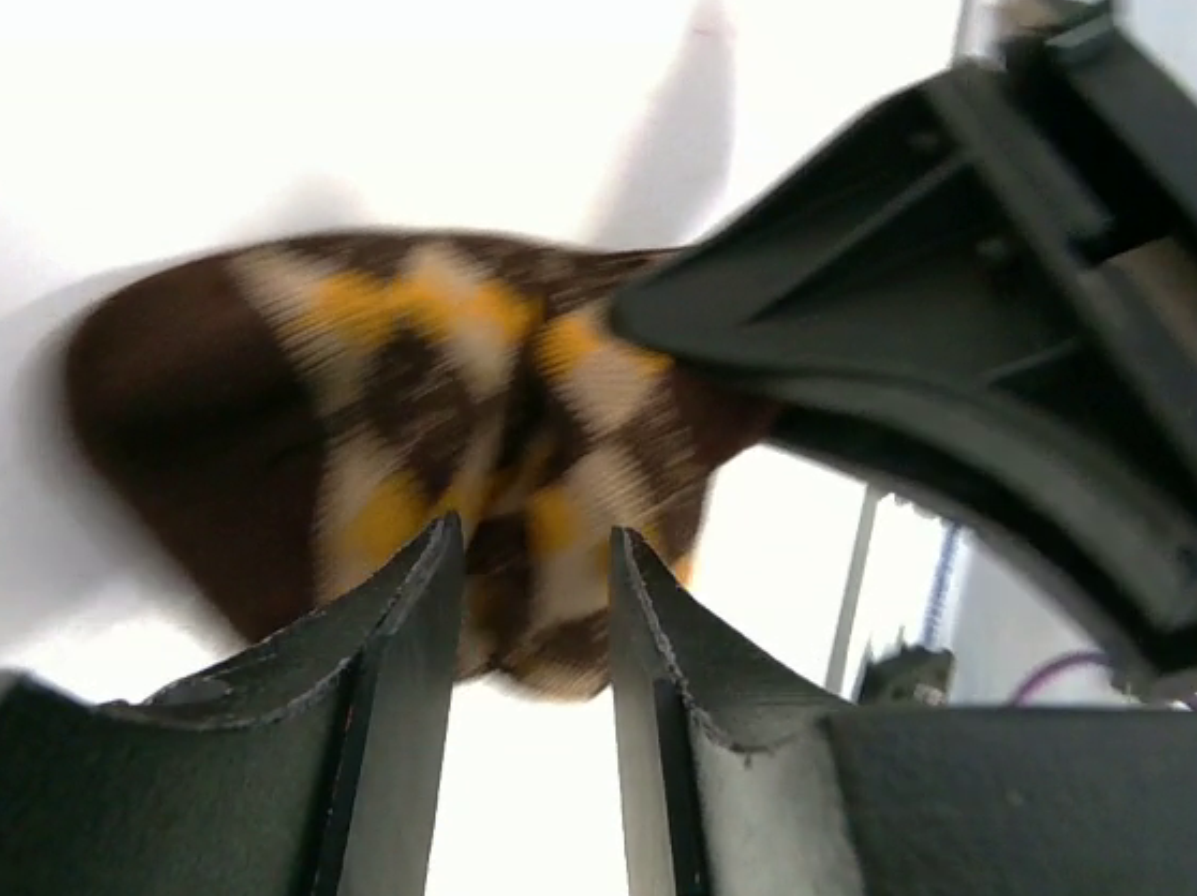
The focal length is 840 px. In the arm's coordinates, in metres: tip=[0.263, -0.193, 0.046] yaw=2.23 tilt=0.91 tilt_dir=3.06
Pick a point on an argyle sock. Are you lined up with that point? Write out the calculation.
Argyle sock: pixel (423, 440)
Spot straight below the gripper: (472, 512)
Error right in the image ≈ -0.011 m
Error up in the image ≈ 0.016 m
Image right, in the arm's axes = (cos(yaw), sin(yaw)) = (cos(2.23), sin(2.23)) = (-0.612, 0.790)
Image up, in the arm's axes = (-sin(yaw), cos(yaw)) = (-0.790, -0.612)
Move = error right × image right + error up × image up = -0.011 × (-0.612, 0.790) + 0.016 × (-0.790, -0.612) = (-0.006, -0.018) m
New position = tip + move = (0.263, -0.193) + (-0.006, -0.018) = (0.257, -0.211) m
Distance to move = √((-0.006)² + (-0.018)²) = 0.019 m
Lined up (within 0.02 m)? 0.019 < 0.02, so yes
